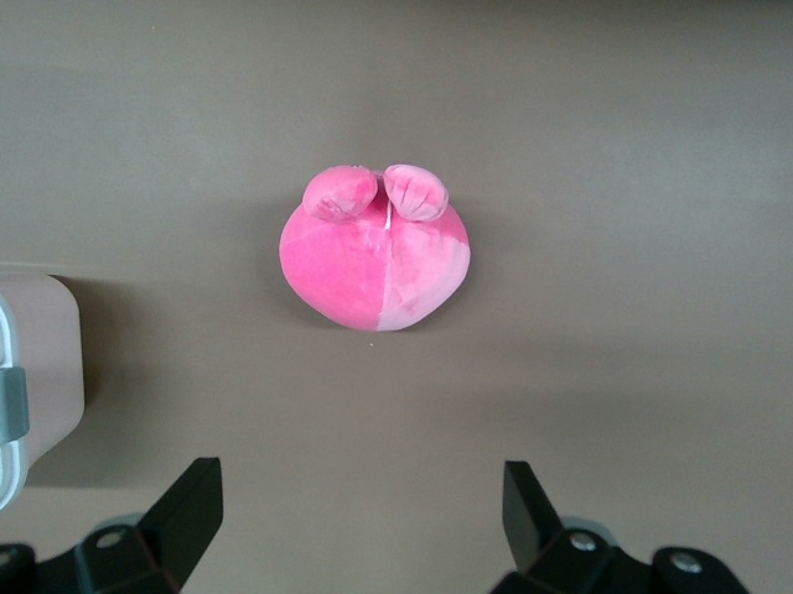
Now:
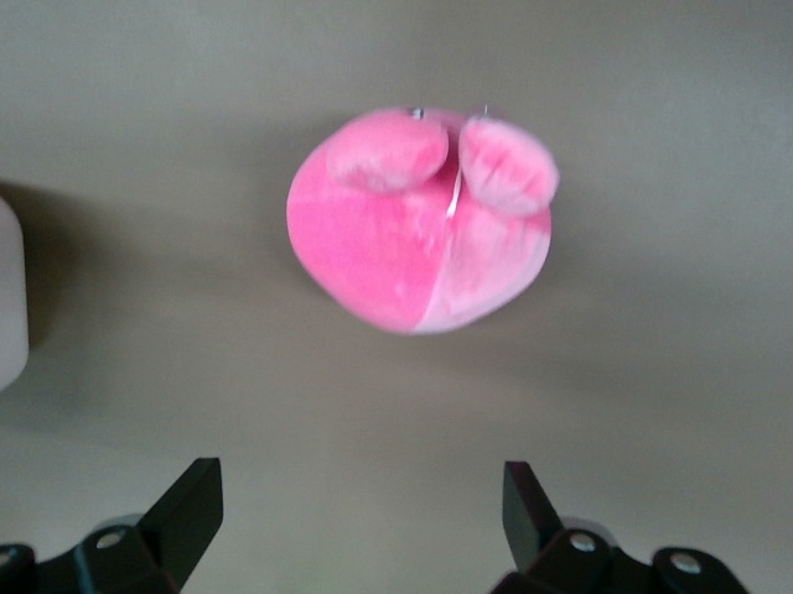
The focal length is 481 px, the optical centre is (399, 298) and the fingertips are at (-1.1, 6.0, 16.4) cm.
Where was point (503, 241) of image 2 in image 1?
[428, 244]
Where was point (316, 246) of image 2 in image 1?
[303, 270]
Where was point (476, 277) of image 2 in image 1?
[414, 271]
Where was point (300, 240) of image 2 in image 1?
[291, 270]
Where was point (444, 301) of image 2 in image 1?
[395, 290]
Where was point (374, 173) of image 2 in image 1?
[333, 202]
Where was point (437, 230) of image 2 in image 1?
[381, 239]
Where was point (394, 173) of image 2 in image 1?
[345, 201]
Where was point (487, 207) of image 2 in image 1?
[411, 221]
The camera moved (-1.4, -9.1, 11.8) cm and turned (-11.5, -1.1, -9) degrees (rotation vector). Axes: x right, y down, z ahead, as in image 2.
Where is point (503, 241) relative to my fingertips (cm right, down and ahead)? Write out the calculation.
Same point in image 1: (428, 244)
Lens distortion: small
Corrected for the turn = (428, 244) rotated by (11.5, 1.1, 9) degrees = (455, 149)
Disparity in y = 149 - 241 = -92 px
Pixels from centre = 149 - 298 = -149 px
Depth = (focal length * move down - pixels from centre * move ahead) / disparity = (481 * (-9.1) - (-149) * 11.8) / (-92) = (-4377.1 - (-1758.2)) / (-92) = -2618.9 / (-92) = 28.5 cm
Right of the camera = (x - centre x) * depth / focal length = (503 - 399) * 28.5 / 481 = 6.2 cm
Down from the camera = (y - centre y) * depth / focal length = (241 - 298) * 28.5 / 481 = -3.4 cm
From the fingertips = (right, down, depth) - fingertips = (6.2, -3.4, 28.5) - (-1.1, 6.0, 16.4) = (7.3, -9.4, 12.1) cm
Would the fingertips close on that exact spot? no
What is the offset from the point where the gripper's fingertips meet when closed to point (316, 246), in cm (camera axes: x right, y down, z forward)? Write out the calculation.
Same point in image 1: (303, 270)
Lens distortion: small
Corrected for the turn = (303, 270) rotated by (11.5, 1.1, 9) degrees = (323, 157)
Disparity in y = 157 - 246 = -89 px
Pixels from centre = 157 - 298 = -141 px
Depth = (focal length * move down - pixels from centre * move ahead) / disparity = (481 * (-9.1) - (-141) * 11.8) / (-89) = (-4377.1 - (-1663.8)) / (-89) = -2713.3 / (-89) = 30.5 cm
Right of the camera = (x - centre x) * depth / focal length = (316 - 399) * 30.5 / 481 = -5.3 cm
Down from the camera = (y - centre y) * depth / focal length = (246 - 298) * 30.5 / 481 = -3.3 cm
From the fingertips = (right, down, depth) - fingertips = (-5.3, -3.3, 30.5) - (-1.1, 6.0, 16.4) = (-4.2, -9.3, 14.1) cm
Would the fingertips close on that exact spot? no
